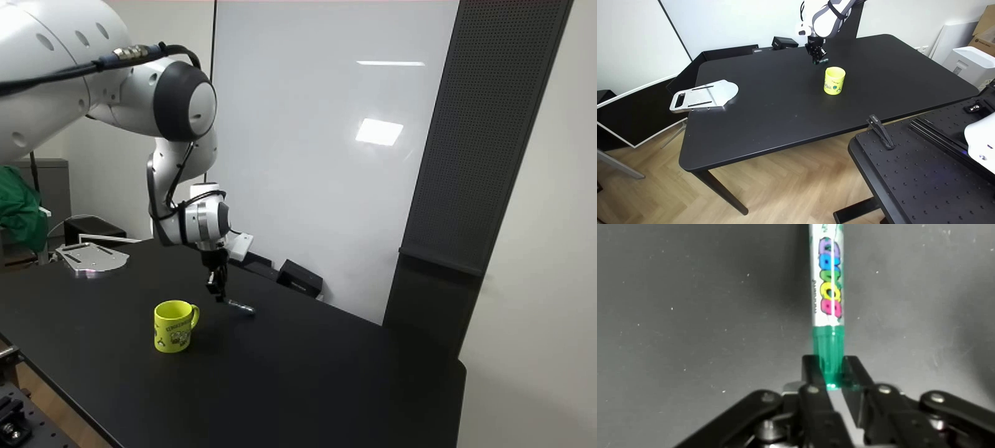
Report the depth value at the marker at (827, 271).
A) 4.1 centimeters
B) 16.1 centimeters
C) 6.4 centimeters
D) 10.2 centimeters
B
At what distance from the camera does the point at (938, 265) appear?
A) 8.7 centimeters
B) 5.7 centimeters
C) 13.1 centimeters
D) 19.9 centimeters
D
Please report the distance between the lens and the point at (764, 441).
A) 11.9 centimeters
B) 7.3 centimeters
A
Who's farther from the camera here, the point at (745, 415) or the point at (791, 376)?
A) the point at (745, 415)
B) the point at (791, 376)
B
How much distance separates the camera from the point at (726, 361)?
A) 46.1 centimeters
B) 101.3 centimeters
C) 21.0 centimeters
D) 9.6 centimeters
C
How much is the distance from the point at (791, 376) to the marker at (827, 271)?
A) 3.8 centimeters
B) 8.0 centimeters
B
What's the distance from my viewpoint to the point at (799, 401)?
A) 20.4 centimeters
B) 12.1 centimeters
B
